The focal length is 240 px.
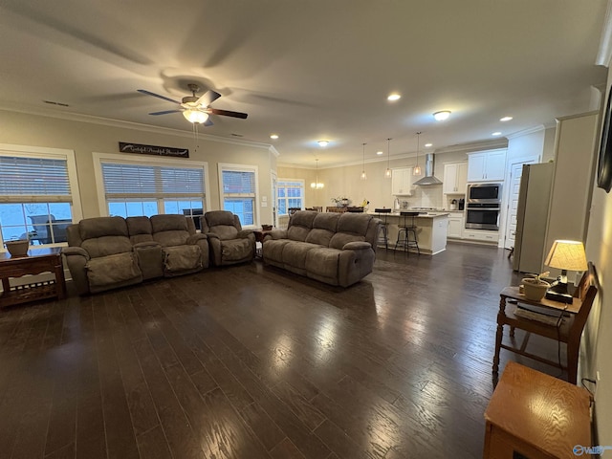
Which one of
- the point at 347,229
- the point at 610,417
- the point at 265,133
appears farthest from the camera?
the point at 265,133

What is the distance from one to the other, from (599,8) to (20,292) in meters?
6.79

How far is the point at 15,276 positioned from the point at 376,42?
4.96 metres

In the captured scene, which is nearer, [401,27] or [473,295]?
[401,27]

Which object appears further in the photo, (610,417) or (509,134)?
(509,134)

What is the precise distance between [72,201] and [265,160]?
159 inches

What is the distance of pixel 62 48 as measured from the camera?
225cm

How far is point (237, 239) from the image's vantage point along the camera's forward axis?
16.5 ft

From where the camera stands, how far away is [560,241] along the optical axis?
1.86 meters

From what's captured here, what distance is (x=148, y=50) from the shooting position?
2.30 meters

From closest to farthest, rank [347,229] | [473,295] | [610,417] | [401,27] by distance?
1. [610,417]
2. [401,27]
3. [473,295]
4. [347,229]

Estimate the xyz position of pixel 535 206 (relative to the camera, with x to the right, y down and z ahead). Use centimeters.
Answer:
(392, -40, 412)

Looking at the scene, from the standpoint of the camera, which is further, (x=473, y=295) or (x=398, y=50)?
(x=473, y=295)

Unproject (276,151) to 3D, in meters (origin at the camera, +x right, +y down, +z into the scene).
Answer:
(-0.90, -2.40, 7.44)

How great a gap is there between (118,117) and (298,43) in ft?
12.5

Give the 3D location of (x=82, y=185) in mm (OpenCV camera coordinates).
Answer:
(-3896, -776, 4211)

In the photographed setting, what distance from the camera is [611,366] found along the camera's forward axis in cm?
98

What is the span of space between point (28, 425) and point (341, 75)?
12.7 feet

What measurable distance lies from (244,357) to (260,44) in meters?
2.83

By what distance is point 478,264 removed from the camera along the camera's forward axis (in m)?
4.79

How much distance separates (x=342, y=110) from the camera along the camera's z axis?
392 cm

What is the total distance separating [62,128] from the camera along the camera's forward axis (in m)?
3.95

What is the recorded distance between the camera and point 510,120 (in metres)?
4.62
